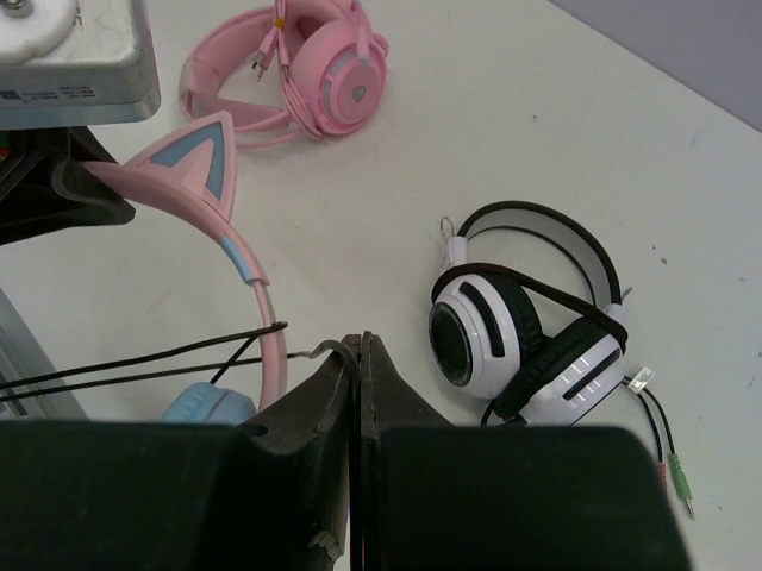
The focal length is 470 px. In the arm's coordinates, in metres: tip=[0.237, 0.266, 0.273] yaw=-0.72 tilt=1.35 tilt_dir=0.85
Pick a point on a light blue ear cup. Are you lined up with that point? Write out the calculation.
Light blue ear cup: pixel (205, 403)
Where the gripper would land if lowered straight down: (373, 454)
Gap right in the picture ≈ -0.073 m
Gap up in the picture ≈ -0.004 m
Picture right, in the arm's axes = (cos(yaw), sin(yaw)) = (cos(-0.72), sin(-0.72)) = (0.752, -0.659)
Picture up, in the arm's axes = (-sin(yaw), cos(yaw)) = (0.659, 0.752)
Move = gap right × picture right + gap up × picture up = -0.073 × (0.752, -0.659) + (-0.004) × (0.659, 0.752) = (-0.058, 0.045) m
Target = tip + move = (0.237, 0.266) + (-0.058, 0.045) = (0.179, 0.311) m
Length of the move = √((-0.058)² + 0.045²) = 0.073 m
Lined up (within 0.02 m)? 0.073 ≥ 0.02, so no
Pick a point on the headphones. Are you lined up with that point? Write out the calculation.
Headphones: pixel (331, 56)
Where the gripper would land if lowered straight down: (373, 454)
Gap right in the picture ≈ -0.039 m
Gap up in the picture ≈ 0.329 m
Picture right, in the arm's axes = (cos(yaw), sin(yaw)) = (cos(-0.72), sin(-0.72)) = (0.752, -0.659)
Picture up, in the arm's axes = (-sin(yaw), cos(yaw)) = (0.659, 0.752)
Move = gap right × picture right + gap up × picture up = -0.039 × (0.752, -0.659) + 0.329 × (0.659, 0.752) = (0.187, 0.273) m
Target = tip + move = (0.237, 0.266) + (0.187, 0.273) = (0.424, 0.539) m
Length of the move = √(0.187² + 0.273²) = 0.331 m
Lined up (within 0.02 m)? 0.331 ≥ 0.02, so no
